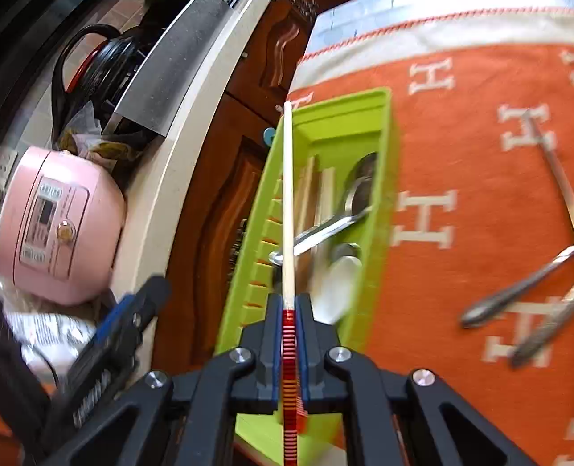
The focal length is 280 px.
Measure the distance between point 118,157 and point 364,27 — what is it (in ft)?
1.43

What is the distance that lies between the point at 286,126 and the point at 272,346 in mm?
138

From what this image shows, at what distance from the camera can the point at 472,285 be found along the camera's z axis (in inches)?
5.81

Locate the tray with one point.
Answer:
(379,110)

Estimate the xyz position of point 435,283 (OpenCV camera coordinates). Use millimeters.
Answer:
(102, 35, 165)

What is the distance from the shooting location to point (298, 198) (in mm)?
264

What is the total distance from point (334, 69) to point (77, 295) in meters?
0.48

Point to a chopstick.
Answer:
[287, 200]

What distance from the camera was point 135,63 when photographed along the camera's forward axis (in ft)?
1.35

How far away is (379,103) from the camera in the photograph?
0.648 ft

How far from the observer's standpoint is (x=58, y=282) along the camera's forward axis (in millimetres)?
274

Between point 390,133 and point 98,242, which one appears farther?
point 98,242

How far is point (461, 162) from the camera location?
173mm

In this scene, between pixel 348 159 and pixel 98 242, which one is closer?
pixel 348 159

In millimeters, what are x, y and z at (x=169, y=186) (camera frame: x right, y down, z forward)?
(-143, -57, 306)

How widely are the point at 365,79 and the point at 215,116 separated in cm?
22.3

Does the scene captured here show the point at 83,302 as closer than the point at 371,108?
No

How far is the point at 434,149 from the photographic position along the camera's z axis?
0.19 meters

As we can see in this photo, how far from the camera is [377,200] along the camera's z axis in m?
0.17
